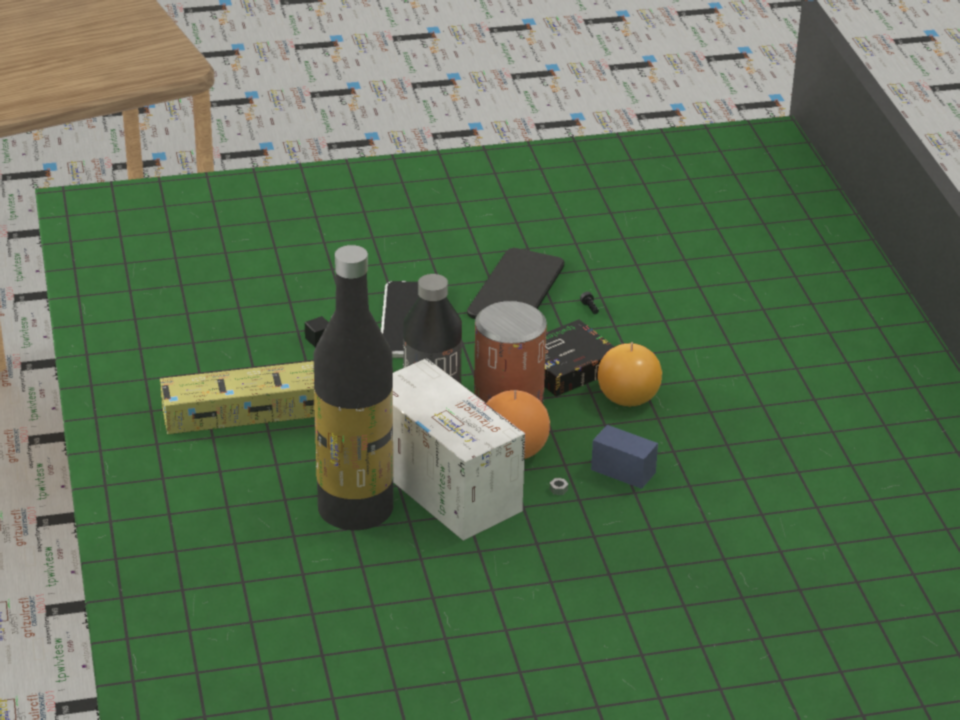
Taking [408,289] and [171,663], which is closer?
[171,663]

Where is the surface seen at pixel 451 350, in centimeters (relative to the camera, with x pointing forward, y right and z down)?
(236.0, -2.9, -1.0)

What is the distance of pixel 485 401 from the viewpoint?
2413 millimetres

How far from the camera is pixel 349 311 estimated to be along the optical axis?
7.050 ft

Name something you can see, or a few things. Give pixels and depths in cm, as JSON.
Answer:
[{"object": "nut", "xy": [558, 486], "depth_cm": 233.6}]

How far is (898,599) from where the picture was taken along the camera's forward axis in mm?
2205

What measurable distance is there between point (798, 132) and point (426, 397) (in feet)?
2.806

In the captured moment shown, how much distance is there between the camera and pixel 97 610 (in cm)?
217.2

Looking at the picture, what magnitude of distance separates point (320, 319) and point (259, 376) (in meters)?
0.142

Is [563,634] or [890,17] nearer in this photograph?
[563,634]

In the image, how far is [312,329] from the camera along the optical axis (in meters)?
2.517

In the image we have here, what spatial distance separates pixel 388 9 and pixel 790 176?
2.151 meters

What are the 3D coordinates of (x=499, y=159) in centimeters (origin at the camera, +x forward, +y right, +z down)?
(286.4, 2.4, -25.0)

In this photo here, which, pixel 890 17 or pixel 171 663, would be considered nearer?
pixel 171 663

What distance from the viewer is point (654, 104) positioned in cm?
453.9

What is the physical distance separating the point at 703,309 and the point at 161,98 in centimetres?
132.1

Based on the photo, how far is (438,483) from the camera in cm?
226.3

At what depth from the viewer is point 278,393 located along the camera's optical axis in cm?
239.6
